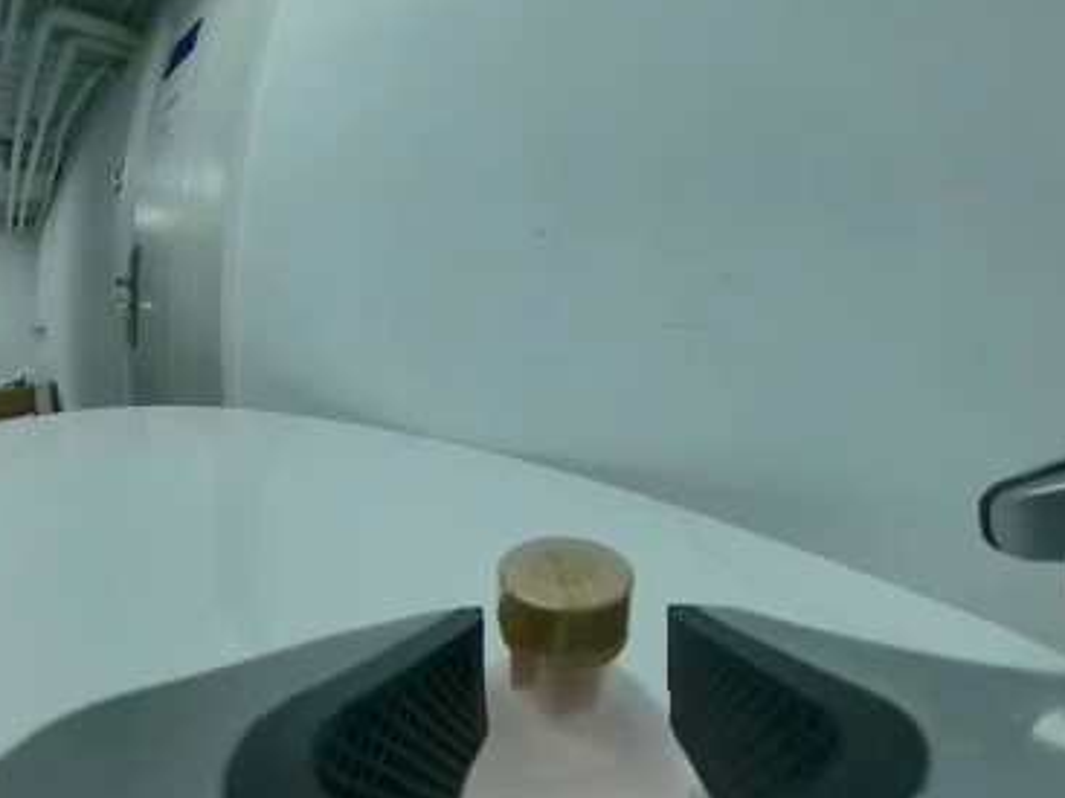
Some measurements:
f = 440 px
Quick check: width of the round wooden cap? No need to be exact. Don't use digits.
Three centimetres.
